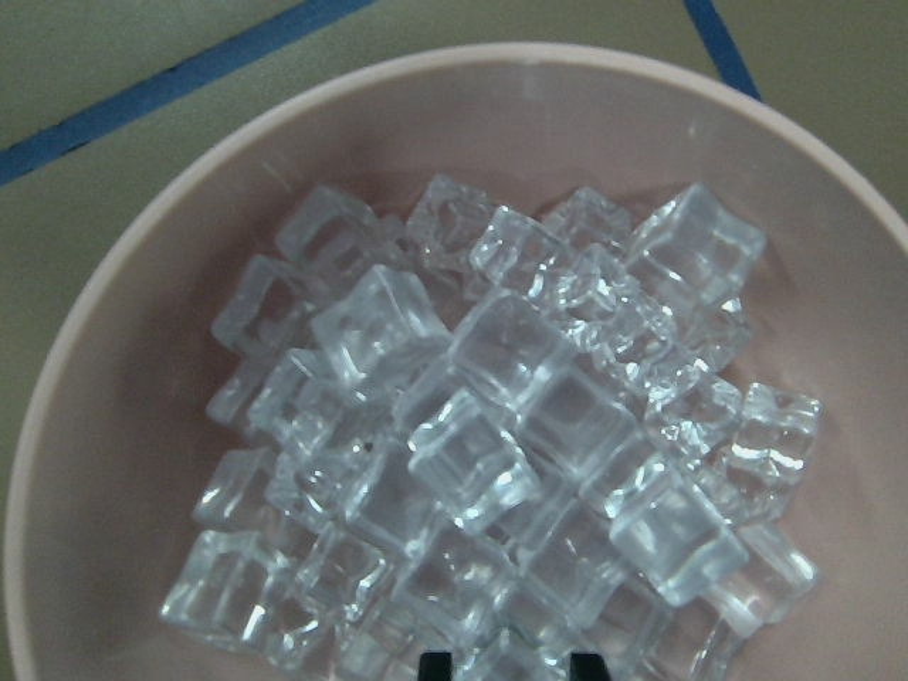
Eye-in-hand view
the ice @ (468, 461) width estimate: 0.03 m.
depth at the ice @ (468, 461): 0.16 m.
